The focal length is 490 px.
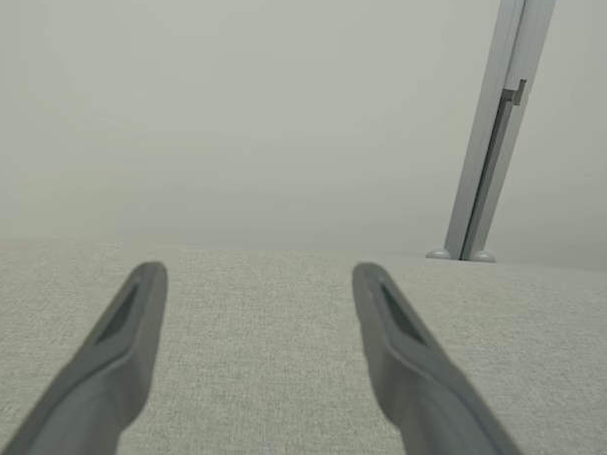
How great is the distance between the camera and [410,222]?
782mm

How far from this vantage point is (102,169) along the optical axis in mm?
752

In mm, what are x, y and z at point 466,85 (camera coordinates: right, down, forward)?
(225, -196, 695)

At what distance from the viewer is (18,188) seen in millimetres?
767

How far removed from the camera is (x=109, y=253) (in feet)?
1.475

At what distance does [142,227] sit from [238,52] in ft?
1.055

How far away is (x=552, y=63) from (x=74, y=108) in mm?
684

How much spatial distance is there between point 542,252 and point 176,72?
0.635m

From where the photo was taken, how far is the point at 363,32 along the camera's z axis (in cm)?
66.6

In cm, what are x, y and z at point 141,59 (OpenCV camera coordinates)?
(-23.0, -23.9, 68.3)

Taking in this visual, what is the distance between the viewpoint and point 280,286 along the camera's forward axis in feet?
1.313

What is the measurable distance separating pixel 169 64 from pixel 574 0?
54.4 cm

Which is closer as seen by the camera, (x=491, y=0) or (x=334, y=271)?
(x=334, y=271)

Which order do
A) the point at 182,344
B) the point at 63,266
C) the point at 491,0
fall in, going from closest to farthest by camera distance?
1. the point at 182,344
2. the point at 63,266
3. the point at 491,0

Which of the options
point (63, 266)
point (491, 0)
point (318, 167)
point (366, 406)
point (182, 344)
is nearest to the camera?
point (366, 406)

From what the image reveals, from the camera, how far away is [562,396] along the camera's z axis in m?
0.296

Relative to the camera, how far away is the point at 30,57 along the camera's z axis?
26.84 inches

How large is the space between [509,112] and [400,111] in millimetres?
154

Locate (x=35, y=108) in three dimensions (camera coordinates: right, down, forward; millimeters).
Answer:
(-406, -180, 714)

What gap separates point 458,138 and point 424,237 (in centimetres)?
16.4

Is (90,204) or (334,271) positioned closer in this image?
(334,271)

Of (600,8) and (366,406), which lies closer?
(366,406)

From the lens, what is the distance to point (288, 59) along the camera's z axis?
0.681 metres
